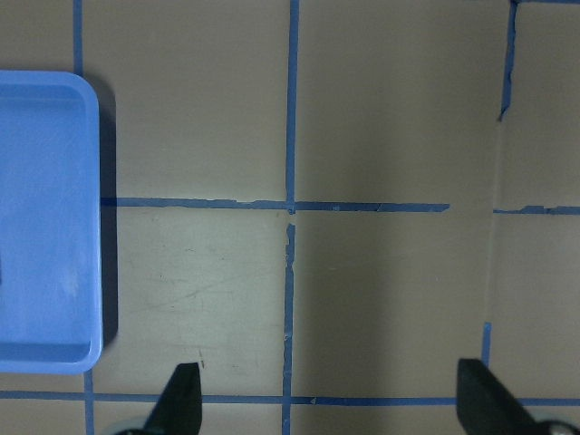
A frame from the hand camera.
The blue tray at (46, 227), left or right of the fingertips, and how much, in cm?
29.6 cm left or so.
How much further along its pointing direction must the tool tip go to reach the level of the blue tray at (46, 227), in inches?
It's 12.8 in.
